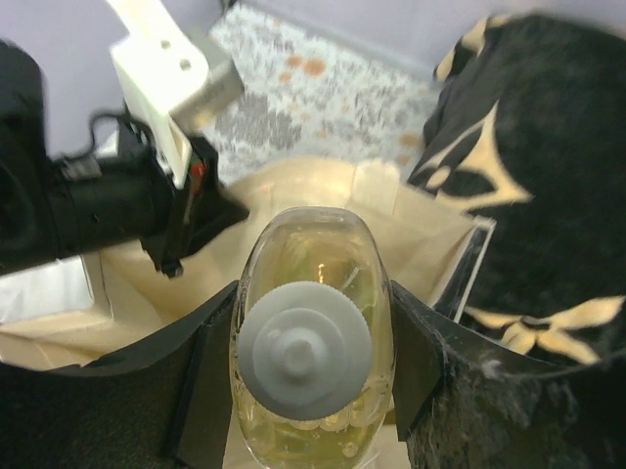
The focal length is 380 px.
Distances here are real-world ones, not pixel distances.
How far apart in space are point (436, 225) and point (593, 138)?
166 millimetres

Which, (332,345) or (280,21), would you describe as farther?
(280,21)

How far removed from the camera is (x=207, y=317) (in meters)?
0.10

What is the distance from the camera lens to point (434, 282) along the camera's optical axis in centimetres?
29.7

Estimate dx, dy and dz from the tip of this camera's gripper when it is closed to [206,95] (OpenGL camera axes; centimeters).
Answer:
(-5.4, 9.0, -4.1)

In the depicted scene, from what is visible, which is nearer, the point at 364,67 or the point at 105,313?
the point at 105,313

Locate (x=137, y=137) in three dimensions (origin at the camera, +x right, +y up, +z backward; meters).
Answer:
(-0.106, 0.060, -0.226)

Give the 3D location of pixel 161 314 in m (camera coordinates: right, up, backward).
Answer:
(-0.175, -0.085, -0.431)

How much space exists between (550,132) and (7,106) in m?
0.36

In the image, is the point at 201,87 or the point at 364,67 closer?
the point at 201,87

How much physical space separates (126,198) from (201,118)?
67mm

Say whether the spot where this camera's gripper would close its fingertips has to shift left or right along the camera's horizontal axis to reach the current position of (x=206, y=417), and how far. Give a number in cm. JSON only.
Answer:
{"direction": "left", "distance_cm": 2.7}

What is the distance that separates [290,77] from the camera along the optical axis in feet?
2.19

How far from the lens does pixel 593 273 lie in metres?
0.31

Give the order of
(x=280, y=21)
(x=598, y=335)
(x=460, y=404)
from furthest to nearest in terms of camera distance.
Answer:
(x=280, y=21) → (x=598, y=335) → (x=460, y=404)

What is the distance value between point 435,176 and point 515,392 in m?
0.34

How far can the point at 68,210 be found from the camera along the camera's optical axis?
0.20 metres

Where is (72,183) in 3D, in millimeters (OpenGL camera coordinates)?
(-130, 30, -202)

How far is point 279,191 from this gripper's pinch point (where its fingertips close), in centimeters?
18.4

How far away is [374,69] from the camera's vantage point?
65.7 centimetres

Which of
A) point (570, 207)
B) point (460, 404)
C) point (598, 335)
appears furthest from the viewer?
point (598, 335)

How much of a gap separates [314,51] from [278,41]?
0.07m

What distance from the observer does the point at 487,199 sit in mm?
335

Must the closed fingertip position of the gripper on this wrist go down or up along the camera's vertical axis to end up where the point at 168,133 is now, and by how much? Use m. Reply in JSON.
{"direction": "up", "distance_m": 0.071}

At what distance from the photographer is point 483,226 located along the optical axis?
0.24 metres

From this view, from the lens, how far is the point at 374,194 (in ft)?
0.95

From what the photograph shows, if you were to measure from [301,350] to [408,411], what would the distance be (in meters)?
0.05
